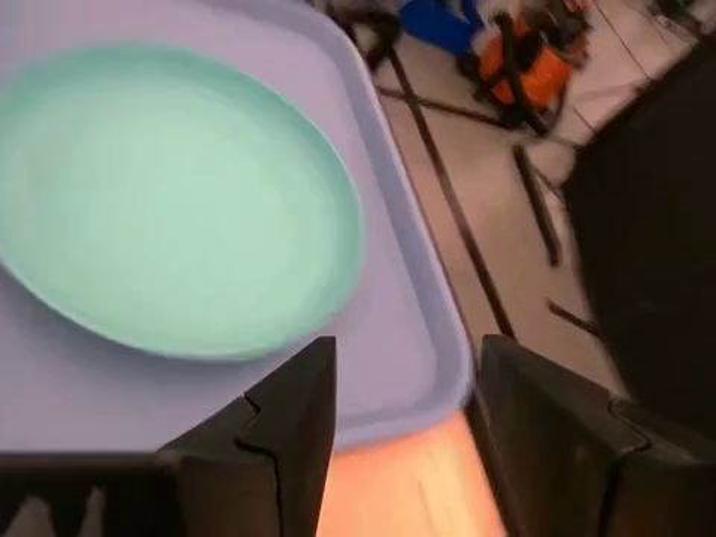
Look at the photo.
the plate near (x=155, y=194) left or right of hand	left
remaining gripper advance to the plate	23 centimetres
